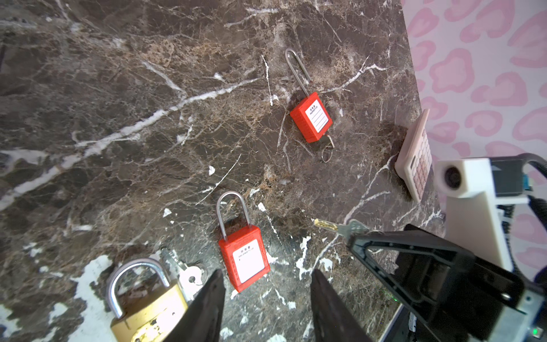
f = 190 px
1. The red padlock @ (242, 246), left or right of the fingertips, and how much in m? Answer in JSON. Use signs: + is right.
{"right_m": -0.021}
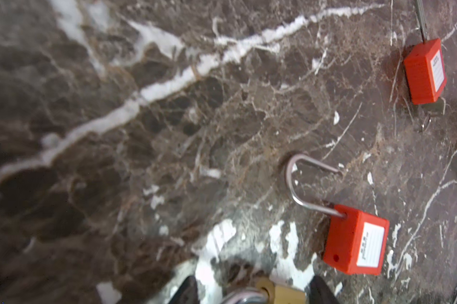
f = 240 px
2. The open-shackled red padlock, left or right of the fingertips, and how much in m? Answer in JSON. Use signs: + is right.
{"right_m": 0.069}
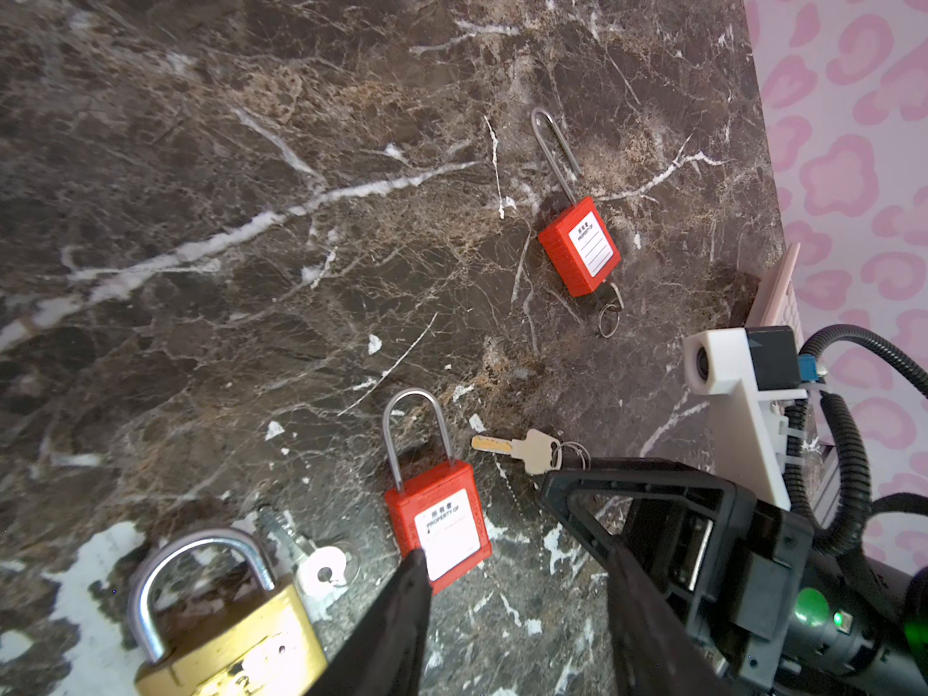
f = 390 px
3. The brass padlock @ (250, 651), left or right of the fingertips, and how much in m? Answer in JSON. Positive means right.
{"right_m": -0.094}
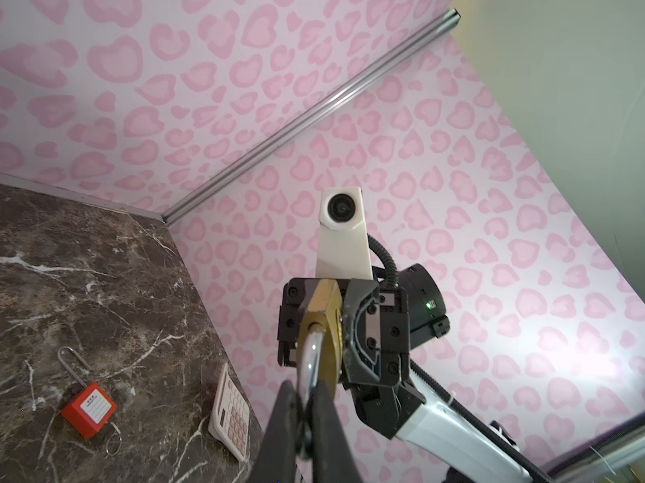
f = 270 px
4. The red padlock, left or right of the fingertips, and how much in m? Answer in JSON. Count right as positive.
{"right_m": -0.258}
